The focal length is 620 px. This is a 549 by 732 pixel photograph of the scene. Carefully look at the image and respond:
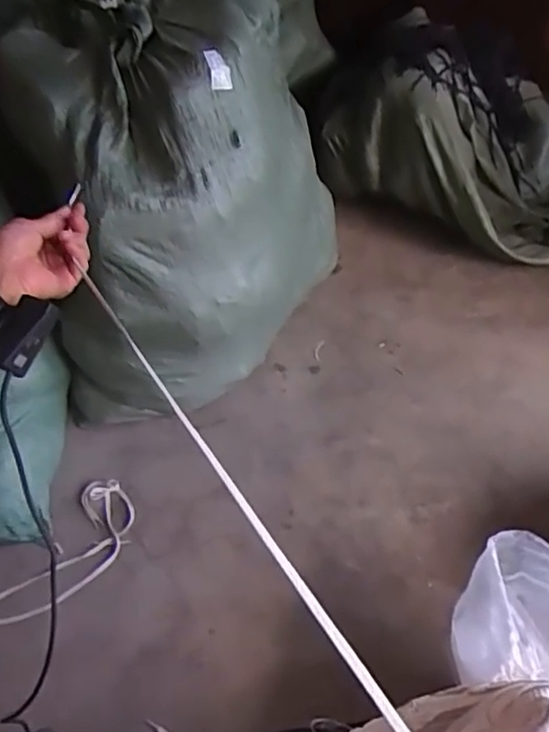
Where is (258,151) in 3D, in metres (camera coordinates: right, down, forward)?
(-0.027, -0.355, 1.022)

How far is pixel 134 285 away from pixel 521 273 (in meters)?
1.02

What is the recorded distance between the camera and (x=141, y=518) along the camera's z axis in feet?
3.78

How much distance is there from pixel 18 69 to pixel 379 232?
3.308ft

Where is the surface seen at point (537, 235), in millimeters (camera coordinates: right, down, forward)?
(714, -353, 1681)

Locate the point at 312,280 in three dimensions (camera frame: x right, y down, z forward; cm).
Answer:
(9.0, -20.3, 146.2)

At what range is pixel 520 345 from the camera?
1418mm

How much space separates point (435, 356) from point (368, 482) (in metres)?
0.39

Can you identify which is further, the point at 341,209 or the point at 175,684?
the point at 341,209

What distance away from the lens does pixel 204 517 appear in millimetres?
1126

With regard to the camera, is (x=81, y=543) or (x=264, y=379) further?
(x=264, y=379)

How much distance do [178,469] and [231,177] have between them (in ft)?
1.91

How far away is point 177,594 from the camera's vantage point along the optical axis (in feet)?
3.48

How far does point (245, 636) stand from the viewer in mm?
1002

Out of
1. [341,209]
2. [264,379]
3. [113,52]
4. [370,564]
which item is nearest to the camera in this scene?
[113,52]

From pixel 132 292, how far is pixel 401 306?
75.2 centimetres

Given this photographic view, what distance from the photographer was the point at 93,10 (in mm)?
1002

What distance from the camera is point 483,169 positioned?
1621mm

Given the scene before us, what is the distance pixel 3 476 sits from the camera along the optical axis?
43.51 inches

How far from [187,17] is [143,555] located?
35.70 inches

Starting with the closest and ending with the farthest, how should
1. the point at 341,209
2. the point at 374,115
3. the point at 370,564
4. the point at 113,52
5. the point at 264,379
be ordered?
1. the point at 113,52
2. the point at 370,564
3. the point at 264,379
4. the point at 374,115
5. the point at 341,209

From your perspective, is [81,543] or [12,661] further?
[81,543]

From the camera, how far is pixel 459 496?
115.8 cm
